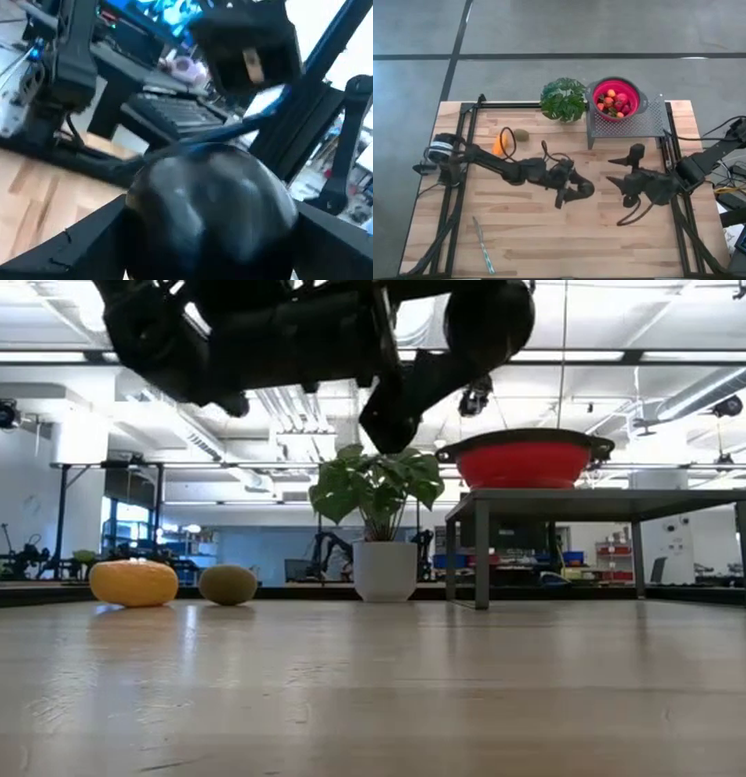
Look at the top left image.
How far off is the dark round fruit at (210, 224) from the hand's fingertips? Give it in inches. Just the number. 1.4
